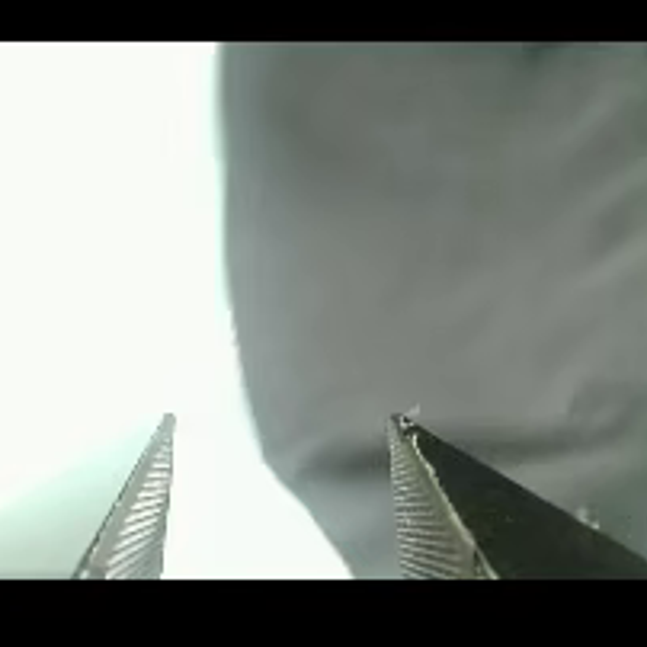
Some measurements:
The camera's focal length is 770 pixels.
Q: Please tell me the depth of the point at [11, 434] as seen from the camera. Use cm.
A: 22.4
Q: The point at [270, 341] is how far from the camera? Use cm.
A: 24.0
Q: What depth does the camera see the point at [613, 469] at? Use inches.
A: 14.5
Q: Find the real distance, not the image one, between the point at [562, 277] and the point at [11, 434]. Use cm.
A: 19.0
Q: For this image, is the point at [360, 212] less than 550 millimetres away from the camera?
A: yep
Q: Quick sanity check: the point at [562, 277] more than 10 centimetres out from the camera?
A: yep
